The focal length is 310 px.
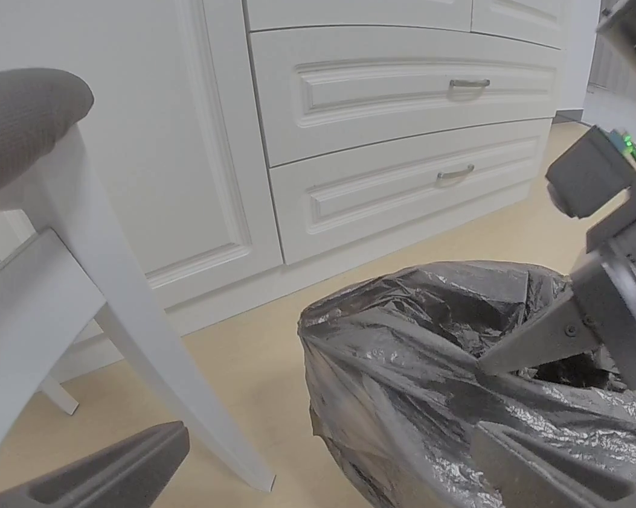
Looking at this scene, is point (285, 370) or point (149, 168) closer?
point (149, 168)

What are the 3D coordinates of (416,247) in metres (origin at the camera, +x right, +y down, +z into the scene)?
(0.224, -0.016, 0.693)

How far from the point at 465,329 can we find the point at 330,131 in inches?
13.43

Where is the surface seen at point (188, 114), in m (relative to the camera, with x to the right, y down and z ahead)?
(-0.159, -0.172, 0.354)

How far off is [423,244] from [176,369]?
63.2 cm

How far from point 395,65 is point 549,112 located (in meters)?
0.553

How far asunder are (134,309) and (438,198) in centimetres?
63.5

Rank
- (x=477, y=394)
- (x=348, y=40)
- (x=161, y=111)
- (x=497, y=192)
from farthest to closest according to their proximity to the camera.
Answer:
(x=497, y=192) → (x=348, y=40) → (x=161, y=111) → (x=477, y=394)

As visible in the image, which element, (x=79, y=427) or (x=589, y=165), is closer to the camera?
(x=589, y=165)

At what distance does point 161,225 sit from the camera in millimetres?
411

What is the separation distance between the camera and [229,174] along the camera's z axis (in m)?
0.420

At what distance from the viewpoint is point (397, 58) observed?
430 millimetres

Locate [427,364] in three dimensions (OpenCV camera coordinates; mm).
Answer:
(70, 70, 187)

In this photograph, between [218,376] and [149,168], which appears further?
[218,376]

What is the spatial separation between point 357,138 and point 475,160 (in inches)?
12.83

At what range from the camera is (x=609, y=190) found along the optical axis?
101mm

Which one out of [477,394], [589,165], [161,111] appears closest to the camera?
[589,165]

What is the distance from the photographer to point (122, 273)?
126 mm

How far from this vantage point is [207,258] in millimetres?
475

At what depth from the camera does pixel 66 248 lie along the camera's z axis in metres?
0.099

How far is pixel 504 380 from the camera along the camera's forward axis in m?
0.159

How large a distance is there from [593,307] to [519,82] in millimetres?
704

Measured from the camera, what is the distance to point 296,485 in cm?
33.2
